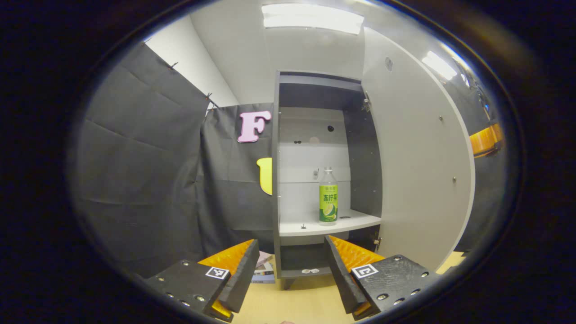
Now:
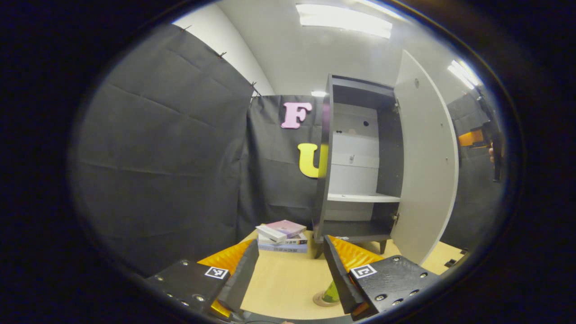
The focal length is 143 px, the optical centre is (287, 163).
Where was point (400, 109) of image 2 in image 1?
[371, 105]
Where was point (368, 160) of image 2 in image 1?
[336, 172]
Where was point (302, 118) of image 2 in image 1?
[260, 129]
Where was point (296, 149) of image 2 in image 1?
[255, 166]
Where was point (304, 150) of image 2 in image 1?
[264, 166]
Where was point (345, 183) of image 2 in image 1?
[307, 205]
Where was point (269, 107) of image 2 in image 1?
[225, 120]
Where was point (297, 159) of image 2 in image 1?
[257, 177]
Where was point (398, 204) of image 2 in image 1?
[378, 227]
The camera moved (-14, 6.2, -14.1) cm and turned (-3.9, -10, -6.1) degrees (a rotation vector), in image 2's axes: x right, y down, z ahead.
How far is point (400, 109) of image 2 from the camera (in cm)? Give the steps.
Same point in image 1: (371, 105)
Lens distortion: too large to triangulate
Depth by eye ≈ 51.3 cm
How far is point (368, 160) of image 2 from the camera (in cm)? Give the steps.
Same point in image 1: (336, 172)
Lens distortion: too large to triangulate
Depth by eye ≈ 79.2 cm
